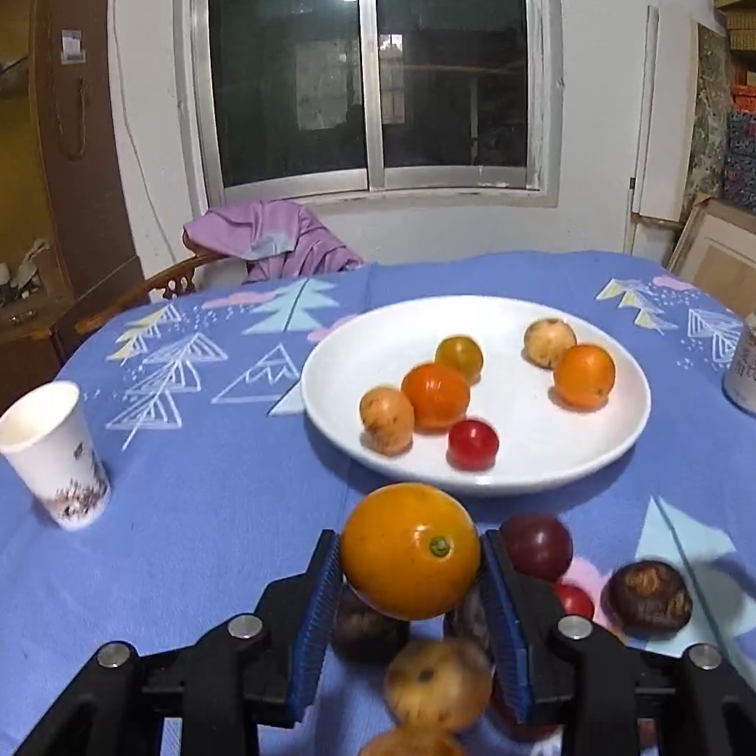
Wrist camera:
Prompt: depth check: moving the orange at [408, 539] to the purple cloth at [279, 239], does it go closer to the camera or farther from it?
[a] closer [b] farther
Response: [b] farther

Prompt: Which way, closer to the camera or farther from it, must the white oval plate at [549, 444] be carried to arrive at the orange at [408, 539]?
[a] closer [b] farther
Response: [a] closer

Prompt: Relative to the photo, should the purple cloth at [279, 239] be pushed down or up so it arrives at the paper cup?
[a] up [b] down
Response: [b] down

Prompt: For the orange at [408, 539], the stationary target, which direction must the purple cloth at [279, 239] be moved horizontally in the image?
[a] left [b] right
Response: [b] right

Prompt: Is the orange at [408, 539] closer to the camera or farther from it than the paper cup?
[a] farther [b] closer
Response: [b] closer

